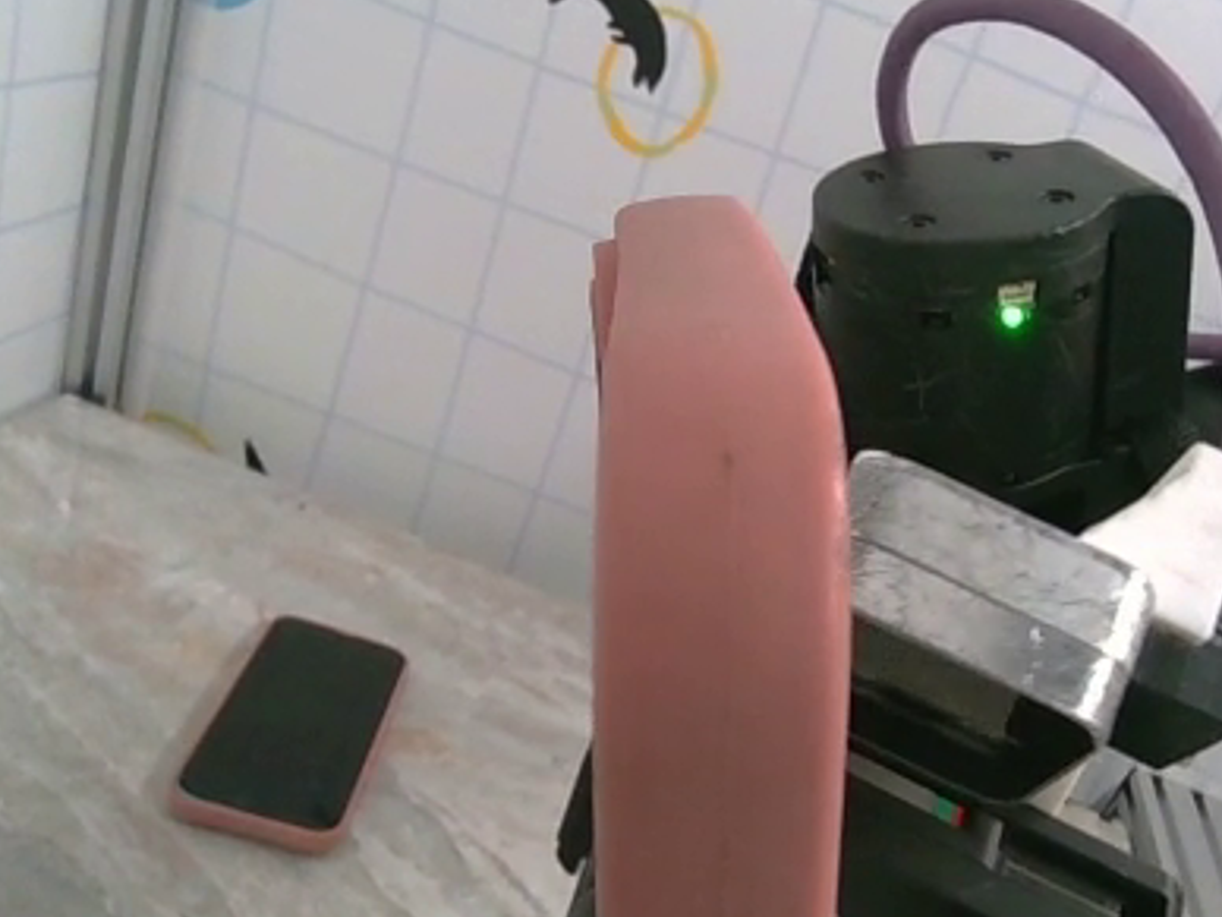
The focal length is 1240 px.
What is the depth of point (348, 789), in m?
0.534
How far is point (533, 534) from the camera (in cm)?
82.1
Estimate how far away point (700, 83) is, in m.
0.693
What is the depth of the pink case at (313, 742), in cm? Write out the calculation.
Real span ≈ 7.4 cm
Endpoints: (215, 708), (373, 764)
Span in the image = √((373 − 215)² + (764 − 708)²) = 168 px
Depth = focal length × real span ÷ span in the image = 1240 × 7.4 ÷ 168 = 54.6 cm
